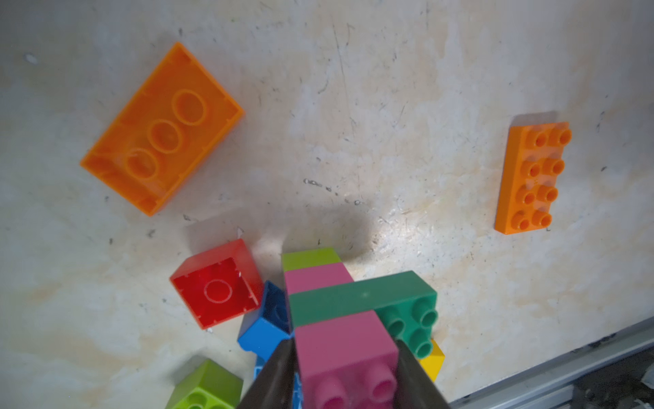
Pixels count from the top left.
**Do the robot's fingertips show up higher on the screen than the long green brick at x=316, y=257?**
no

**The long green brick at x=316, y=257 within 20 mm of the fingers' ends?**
no

